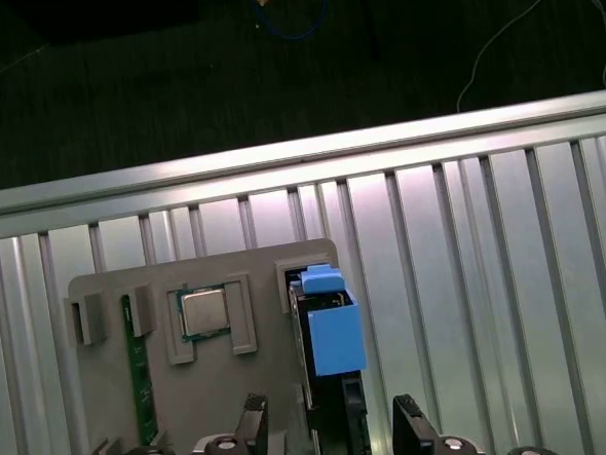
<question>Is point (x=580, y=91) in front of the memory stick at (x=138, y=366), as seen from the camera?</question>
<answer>no</answer>
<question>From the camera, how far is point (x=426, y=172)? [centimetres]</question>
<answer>approx. 32.9 cm</answer>
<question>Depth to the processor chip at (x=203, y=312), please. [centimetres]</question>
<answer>approx. 29.8 cm</answer>
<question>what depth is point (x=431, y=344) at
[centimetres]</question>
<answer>approx. 31.9 cm</answer>
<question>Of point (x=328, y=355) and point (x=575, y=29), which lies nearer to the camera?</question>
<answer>point (x=328, y=355)</answer>
